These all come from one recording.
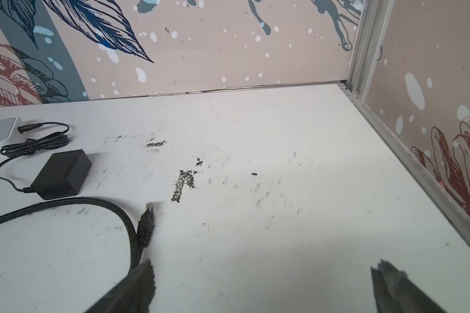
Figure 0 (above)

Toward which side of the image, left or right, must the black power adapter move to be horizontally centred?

right

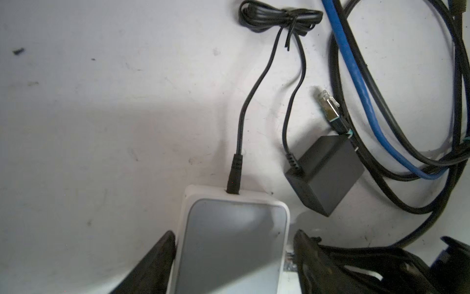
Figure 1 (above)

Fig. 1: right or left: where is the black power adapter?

right

